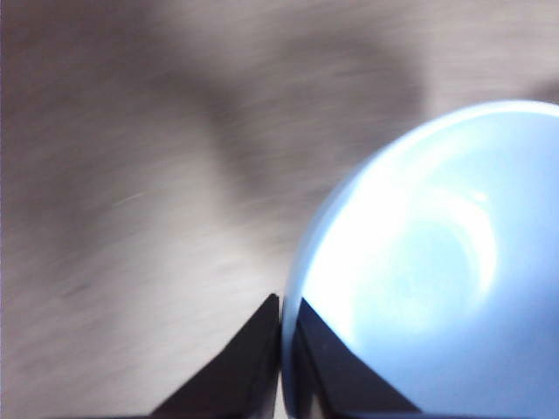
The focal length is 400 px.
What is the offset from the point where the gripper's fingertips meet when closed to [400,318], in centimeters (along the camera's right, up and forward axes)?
(4.9, -1.8, 5.1)

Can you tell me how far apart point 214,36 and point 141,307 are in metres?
0.138

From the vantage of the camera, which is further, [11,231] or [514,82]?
[514,82]

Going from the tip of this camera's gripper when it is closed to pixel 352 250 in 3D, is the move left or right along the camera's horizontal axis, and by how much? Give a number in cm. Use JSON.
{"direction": "right", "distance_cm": 2.7}

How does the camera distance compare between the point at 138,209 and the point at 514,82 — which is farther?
the point at 514,82

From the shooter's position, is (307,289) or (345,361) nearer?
(345,361)

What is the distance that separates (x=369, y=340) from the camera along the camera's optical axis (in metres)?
0.169

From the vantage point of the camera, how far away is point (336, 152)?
226 mm

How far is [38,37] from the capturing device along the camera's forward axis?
167mm

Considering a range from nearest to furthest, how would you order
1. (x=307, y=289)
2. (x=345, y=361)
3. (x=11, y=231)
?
(x=345, y=361) → (x=307, y=289) → (x=11, y=231)

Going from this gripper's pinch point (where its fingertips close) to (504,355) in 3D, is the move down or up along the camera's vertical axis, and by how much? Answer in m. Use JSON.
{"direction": "down", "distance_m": 0.032}

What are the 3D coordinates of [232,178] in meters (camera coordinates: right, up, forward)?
(-0.028, 0.016, 0.206)

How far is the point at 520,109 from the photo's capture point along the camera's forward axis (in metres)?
0.126

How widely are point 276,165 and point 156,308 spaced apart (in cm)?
9.6

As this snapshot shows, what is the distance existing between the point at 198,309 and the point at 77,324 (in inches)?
2.21

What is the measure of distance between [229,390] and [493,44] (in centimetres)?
27.4

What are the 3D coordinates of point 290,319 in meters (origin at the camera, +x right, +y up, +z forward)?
(0.001, -0.029, 0.103)

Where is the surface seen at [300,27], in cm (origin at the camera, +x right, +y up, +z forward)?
(0.7, 9.6, 20.8)

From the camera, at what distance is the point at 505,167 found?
0.153 meters

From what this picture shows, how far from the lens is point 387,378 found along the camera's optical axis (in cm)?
16.7

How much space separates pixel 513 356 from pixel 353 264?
0.252ft

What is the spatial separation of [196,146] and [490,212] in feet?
0.453

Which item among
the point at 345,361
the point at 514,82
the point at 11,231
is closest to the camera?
the point at 345,361

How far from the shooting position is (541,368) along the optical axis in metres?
0.162

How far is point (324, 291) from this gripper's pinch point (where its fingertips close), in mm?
39

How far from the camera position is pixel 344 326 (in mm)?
164

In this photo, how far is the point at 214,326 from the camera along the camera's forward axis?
0.694ft
